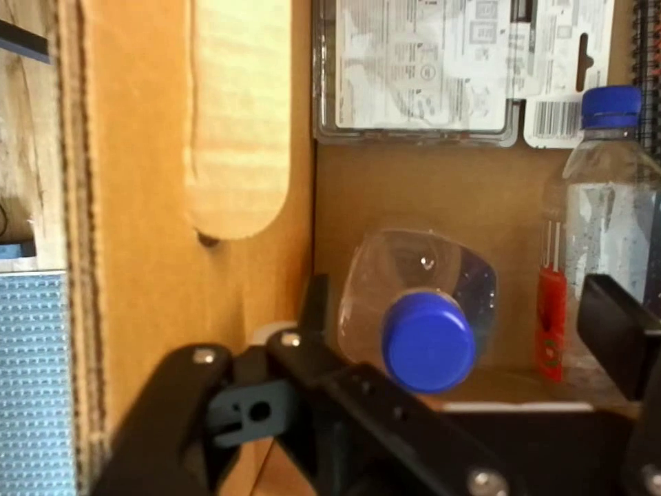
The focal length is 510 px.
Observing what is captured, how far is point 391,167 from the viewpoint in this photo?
1.080ft

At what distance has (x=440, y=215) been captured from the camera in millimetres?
329

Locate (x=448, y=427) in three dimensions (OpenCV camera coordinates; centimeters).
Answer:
(1.9, 2.9, 7.9)

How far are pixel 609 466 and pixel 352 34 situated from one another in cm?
27.5

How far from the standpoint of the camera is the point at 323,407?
9.3 centimetres

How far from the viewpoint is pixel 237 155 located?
0.139 meters

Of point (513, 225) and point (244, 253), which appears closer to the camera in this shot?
point (244, 253)

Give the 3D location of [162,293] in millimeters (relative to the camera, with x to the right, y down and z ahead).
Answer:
(-36, 10, 113)

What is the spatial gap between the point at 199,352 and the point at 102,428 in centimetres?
2.5

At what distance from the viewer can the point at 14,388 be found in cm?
133.4

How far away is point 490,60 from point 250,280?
20.3 cm

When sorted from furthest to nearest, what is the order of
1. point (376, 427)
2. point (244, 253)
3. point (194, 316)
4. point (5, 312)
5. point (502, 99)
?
point (5, 312) > point (502, 99) > point (244, 253) > point (194, 316) > point (376, 427)

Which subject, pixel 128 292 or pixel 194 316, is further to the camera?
pixel 194 316

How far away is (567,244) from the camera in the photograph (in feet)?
0.890

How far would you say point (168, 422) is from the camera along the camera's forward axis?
0.302 ft

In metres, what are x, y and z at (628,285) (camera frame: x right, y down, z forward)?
(0.160, 0.020, 0.260)

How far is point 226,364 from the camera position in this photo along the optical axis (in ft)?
0.368

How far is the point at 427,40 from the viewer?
0.967 ft

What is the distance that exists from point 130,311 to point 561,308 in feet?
0.816

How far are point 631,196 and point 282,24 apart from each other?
0.669 ft

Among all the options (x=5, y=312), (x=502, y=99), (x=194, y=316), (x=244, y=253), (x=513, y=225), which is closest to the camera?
(x=194, y=316)

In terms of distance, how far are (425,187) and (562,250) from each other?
9.6cm

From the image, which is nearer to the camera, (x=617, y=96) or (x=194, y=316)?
(x=194, y=316)
